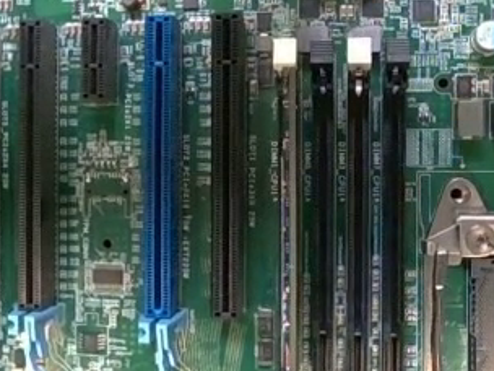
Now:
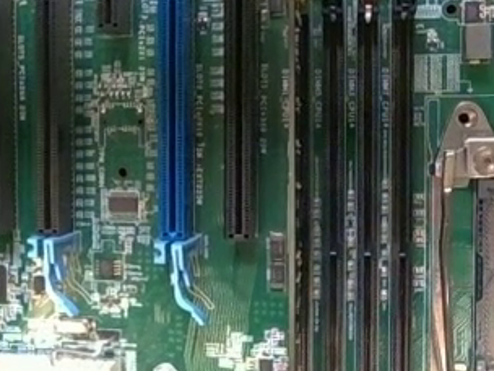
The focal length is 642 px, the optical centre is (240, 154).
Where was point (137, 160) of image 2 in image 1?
[122, 231]
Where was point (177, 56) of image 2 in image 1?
[164, 126]
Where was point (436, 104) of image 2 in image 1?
[427, 180]
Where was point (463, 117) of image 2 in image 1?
[456, 193]
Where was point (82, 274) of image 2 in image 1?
[64, 347]
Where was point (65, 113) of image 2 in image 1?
[49, 182]
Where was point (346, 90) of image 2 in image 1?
[336, 163]
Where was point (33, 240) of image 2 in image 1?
[14, 316]
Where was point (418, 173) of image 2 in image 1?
[409, 249]
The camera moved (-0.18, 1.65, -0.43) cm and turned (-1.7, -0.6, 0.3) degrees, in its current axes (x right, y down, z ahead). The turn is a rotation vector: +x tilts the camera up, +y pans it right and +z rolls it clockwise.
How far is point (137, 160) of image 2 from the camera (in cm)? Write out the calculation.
In image 1: (122, 231)
Lens distortion: small
Without the rotation = (122, 231) rotated by (1.7, 0.6, -0.3) degrees = (130, 212)
Shift in y = 212 - 160 = 52 px
Pixels from centre = 212 - 154 = 58 px
Depth = (focal length · move down - pixels from centre · move ahead) / shift = (642 · 1.65 - 58 · (-0.43)) / 52 = (1059.3 - (-24.94)) / 52 = 1084.24 / 52 = 20.9 cm
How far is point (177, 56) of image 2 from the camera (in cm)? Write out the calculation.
In image 1: (164, 126)
Lens distortion: small
Without the rotation = (164, 126) rotated by (1.7, 0.6, -0.3) degrees = (170, 107)
Shift in y = 107 - 56 = 51 px
Pixels from centre = 107 - 154 = -47 px
Depth = (focal length · move down - pixels from centre · move ahead) / shift = (642 · 1.65 - (-47) · (-0.43)) / 51 = (1059.3 - 20.21) / 51 = 1039.09 / 51 = 20.4 cm
